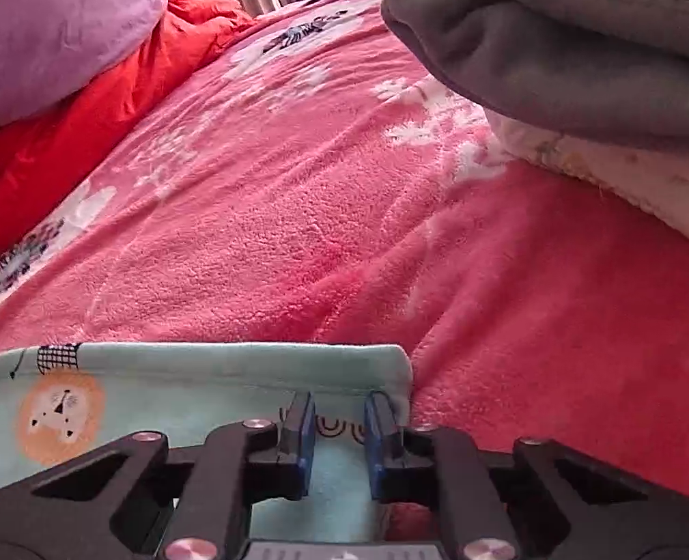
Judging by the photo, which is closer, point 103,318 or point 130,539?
point 130,539

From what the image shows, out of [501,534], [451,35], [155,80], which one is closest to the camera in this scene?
[501,534]

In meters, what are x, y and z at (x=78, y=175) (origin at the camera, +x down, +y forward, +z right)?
(-0.113, 0.486, -0.285)

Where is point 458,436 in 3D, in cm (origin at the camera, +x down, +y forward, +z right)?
(3.0, 9.2, 2.2)

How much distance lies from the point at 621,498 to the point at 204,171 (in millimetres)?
337

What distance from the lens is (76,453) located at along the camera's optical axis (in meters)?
0.181

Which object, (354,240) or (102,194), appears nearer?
(354,240)

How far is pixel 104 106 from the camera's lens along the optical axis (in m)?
0.504

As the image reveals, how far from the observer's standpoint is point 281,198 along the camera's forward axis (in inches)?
10.86

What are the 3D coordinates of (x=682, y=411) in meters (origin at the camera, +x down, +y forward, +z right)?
(0.037, 0.116, 0.095)

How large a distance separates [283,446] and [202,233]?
8.05 inches

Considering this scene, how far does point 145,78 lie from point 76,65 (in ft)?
0.340

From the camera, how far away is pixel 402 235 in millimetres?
214

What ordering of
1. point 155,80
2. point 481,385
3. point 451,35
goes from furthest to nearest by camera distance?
point 155,80, point 451,35, point 481,385

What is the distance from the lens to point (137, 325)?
0.237m

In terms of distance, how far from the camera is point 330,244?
0.742 ft

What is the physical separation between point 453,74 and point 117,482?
0.170 m

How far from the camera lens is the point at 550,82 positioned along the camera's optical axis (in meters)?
0.149

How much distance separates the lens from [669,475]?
4.18 inches

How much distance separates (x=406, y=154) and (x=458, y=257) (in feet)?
0.309

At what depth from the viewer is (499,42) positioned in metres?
0.158

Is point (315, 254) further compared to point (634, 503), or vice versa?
point (315, 254)

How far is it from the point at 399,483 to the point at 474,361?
7.3 centimetres
